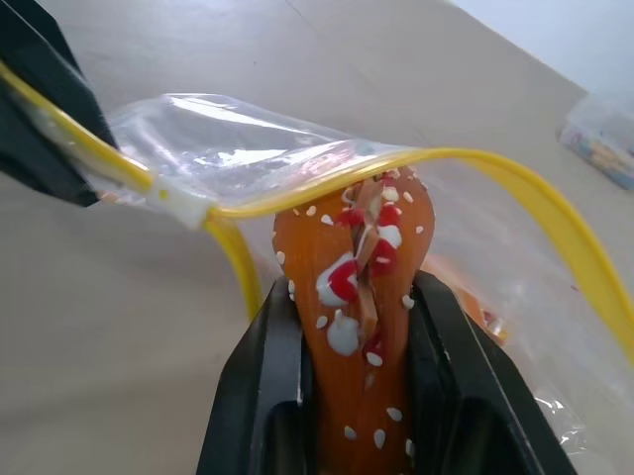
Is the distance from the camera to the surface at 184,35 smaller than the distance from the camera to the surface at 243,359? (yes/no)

No

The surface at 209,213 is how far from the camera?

3.0 inches

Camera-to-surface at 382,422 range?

2.4 inches

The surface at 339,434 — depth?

2.4 inches

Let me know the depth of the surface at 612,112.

16.0 inches

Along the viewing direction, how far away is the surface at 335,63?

14.4 inches

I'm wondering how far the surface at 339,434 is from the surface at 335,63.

14.3 inches

